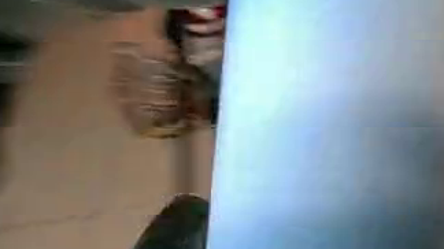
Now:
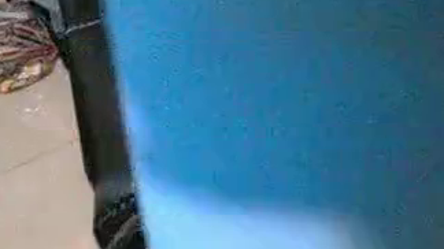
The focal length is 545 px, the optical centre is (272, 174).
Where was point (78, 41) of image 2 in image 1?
hidden
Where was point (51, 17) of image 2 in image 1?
[213, 83]
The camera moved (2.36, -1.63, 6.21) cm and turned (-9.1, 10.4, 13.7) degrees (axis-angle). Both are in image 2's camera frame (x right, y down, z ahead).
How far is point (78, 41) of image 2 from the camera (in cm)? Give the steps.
Match in image 1: hidden, so can't triangulate
Depth by eye ≈ 33.6 cm
